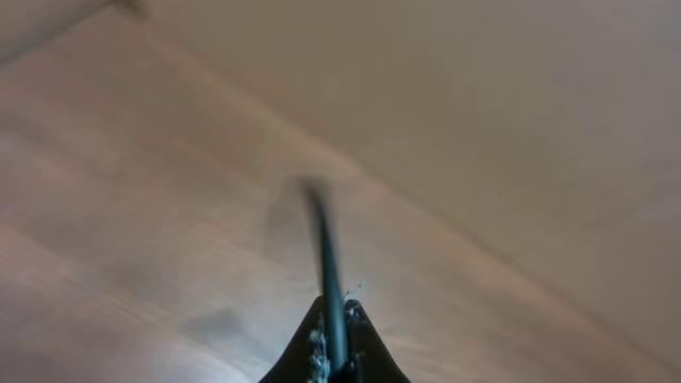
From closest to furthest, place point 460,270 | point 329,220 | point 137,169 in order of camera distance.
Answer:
point 137,169 < point 329,220 < point 460,270

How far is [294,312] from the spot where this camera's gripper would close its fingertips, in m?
0.42

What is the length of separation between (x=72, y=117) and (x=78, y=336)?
0.29 meters

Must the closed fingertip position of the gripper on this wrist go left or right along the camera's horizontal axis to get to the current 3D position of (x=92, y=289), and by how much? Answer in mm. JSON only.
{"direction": "left", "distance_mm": 286}

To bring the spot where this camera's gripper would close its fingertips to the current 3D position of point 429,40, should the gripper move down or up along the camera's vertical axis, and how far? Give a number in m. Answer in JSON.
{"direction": "up", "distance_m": 0.231}

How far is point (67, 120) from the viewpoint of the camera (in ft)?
1.53

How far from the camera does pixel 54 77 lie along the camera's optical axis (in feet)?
1.60

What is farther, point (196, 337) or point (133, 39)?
point (133, 39)

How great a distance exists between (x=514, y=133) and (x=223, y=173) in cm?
44.4

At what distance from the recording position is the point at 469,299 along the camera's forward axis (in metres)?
0.65

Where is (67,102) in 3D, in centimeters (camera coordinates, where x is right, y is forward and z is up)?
(-38.4, 47.9, 12.6)

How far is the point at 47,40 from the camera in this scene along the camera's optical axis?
1.664 ft

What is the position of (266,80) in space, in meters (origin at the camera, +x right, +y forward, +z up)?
(-0.126, 0.577, 0.187)

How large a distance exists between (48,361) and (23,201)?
0.19m

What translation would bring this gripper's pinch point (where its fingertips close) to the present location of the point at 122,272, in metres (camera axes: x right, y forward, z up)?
(-0.264, 0.321, -0.064)

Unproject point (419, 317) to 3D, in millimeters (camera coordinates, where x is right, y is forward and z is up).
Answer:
(132, 583, -212)

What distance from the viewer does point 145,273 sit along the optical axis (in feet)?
1.40

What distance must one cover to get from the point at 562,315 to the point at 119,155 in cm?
90.2

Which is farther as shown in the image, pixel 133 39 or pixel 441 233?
pixel 441 233

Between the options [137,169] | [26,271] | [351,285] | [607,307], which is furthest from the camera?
[607,307]

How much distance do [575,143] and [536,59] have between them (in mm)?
147

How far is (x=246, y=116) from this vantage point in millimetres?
610

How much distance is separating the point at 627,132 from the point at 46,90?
2.595ft

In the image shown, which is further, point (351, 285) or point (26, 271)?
point (351, 285)

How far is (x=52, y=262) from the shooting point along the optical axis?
1.276ft

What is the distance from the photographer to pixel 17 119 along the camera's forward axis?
44.0cm

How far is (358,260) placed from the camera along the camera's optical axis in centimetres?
58.0
